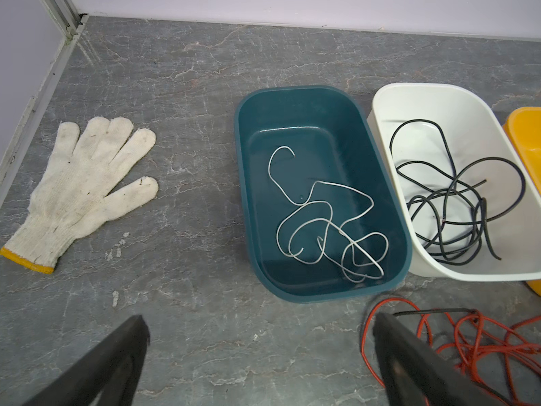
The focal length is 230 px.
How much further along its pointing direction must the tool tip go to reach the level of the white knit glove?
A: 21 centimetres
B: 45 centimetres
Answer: A
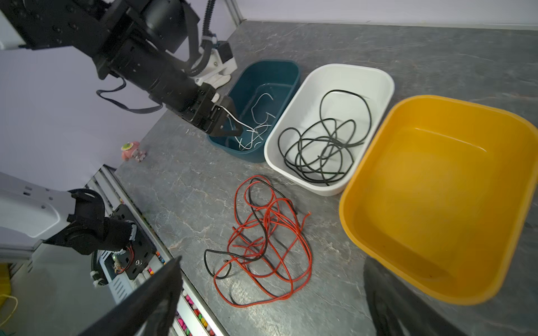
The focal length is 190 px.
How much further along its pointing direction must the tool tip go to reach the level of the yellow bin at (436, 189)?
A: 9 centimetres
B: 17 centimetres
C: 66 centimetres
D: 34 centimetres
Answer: B
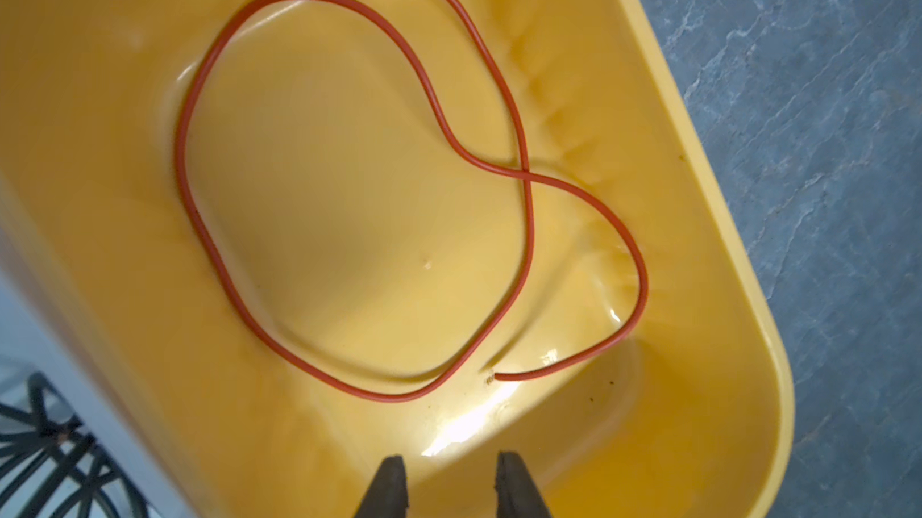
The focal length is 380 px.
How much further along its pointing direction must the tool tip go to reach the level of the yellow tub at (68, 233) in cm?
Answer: 3 centimetres
